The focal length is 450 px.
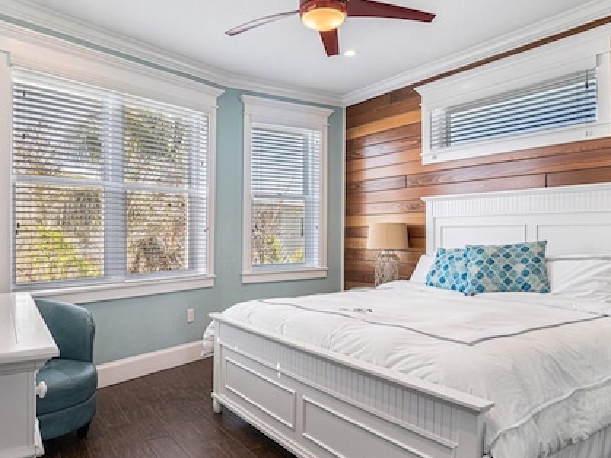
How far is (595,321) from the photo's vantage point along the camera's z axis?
227 centimetres

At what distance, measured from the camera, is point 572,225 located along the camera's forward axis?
10.8 ft

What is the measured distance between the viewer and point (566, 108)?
3447mm

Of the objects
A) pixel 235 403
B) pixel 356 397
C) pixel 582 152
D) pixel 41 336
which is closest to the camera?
pixel 41 336

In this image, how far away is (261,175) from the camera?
477 centimetres

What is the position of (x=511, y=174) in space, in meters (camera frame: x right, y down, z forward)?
(1.67, -0.44, 3.74)

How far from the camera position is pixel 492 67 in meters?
3.85

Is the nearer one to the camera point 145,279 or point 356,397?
point 356,397

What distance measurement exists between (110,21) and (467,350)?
330 centimetres

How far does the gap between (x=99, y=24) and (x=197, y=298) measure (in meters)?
2.38

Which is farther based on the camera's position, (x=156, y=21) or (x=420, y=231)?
(x=420, y=231)

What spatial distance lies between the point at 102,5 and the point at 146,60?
27.6 inches

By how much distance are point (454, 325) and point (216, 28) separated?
2.80 metres

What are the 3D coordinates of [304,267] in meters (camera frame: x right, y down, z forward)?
(-0.02, 0.44, 5.08)

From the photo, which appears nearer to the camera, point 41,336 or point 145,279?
point 41,336

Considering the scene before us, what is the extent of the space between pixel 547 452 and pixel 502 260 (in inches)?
68.6

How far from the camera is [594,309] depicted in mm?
2493

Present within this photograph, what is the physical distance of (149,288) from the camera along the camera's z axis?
12.4ft

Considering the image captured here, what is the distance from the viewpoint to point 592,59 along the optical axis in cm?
328

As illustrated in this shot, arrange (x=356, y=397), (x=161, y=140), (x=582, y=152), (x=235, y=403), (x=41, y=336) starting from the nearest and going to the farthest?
(x=41, y=336) < (x=356, y=397) < (x=235, y=403) < (x=582, y=152) < (x=161, y=140)

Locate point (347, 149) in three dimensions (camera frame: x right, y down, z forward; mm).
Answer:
(486, -916, 5286)

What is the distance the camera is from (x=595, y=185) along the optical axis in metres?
3.16

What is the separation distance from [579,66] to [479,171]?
1.02 meters
